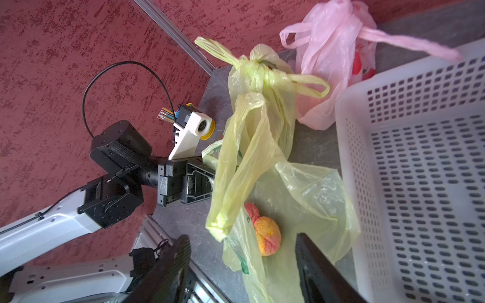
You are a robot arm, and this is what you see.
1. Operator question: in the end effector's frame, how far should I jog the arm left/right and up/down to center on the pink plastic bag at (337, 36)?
Right: 16.2 cm and up: 11.8 cm
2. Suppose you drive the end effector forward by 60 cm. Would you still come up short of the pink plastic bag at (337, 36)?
No
